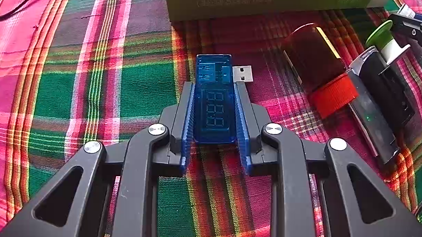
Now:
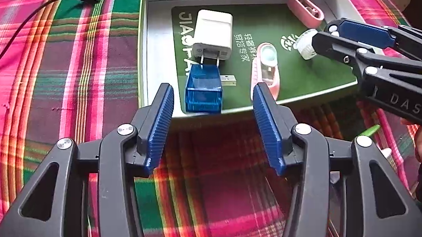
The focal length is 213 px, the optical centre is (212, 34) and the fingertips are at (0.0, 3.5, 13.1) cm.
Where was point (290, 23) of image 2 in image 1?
out of view
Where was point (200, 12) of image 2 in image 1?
out of view
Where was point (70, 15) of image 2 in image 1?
out of view
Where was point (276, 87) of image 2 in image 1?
out of view
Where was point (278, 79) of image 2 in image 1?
out of view
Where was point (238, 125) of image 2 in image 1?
[255, 14]
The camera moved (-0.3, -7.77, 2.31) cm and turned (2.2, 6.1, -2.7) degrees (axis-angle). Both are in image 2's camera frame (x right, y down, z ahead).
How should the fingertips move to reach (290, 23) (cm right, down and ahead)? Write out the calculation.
In image 1: out of view, so can't triangulate
Depth ≈ 23.6 cm
Right of the camera ≈ 9.2 cm
Down from the camera ≈ -1.3 cm
From the fingertips = (right, down, depth) - fingertips = (9.2, -1.3, 23.6) - (0.0, 3.5, 13.1) = (9.2, -4.8, 10.5) cm
If I closed now, would that point be between the fingertips? no
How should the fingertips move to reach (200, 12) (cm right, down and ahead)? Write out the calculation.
In image 1: out of view, so can't triangulate
Depth ≈ 19.8 cm
Right of the camera = (x - centre x) × depth / focal length = (200 - 212) × 19.8 / 213 = -1.1 cm
Down from the camera = (y - centre y) × depth / focal length = (12 - 34) × 19.8 / 213 = -2.0 cm
From the fingertips = (right, down, depth) - fingertips = (-1.1, -2.0, 19.8) - (0.0, 3.5, 13.1) = (-1.1, -5.5, 6.7) cm
If I closed now, would that point be between the fingertips? no
